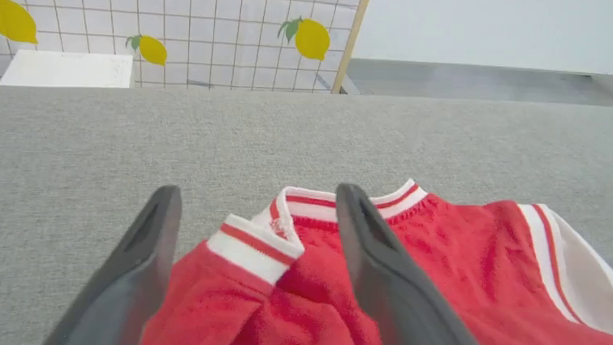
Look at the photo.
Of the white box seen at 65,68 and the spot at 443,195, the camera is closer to the spot at 443,195.
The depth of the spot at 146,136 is 258 mm.
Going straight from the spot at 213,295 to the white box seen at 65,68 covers 724 mm.
